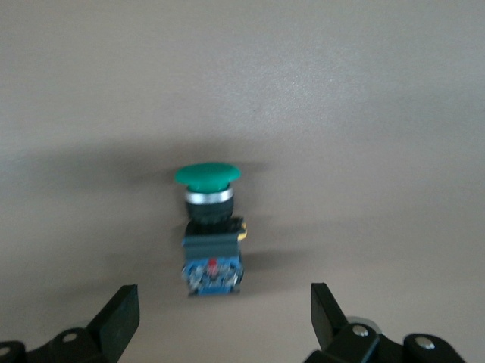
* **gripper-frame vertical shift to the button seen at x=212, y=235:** up 1.0 inches
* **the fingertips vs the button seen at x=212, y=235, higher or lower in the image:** lower
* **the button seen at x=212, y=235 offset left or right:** left 0.3 inches
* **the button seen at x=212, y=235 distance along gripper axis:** 0.7 inches
